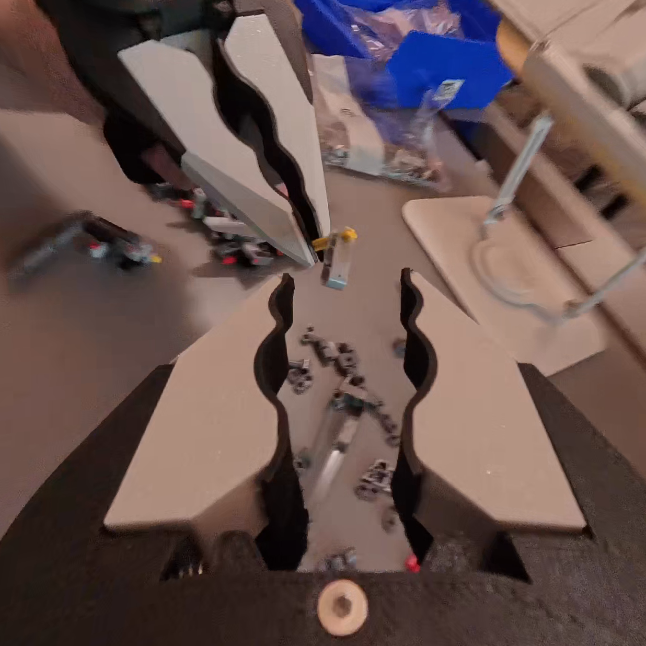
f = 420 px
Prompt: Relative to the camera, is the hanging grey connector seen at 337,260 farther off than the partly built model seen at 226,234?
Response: nope

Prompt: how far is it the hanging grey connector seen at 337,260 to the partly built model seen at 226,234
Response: 0.192 metres

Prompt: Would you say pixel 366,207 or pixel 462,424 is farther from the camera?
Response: pixel 366,207

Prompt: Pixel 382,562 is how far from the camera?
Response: 0.244 metres

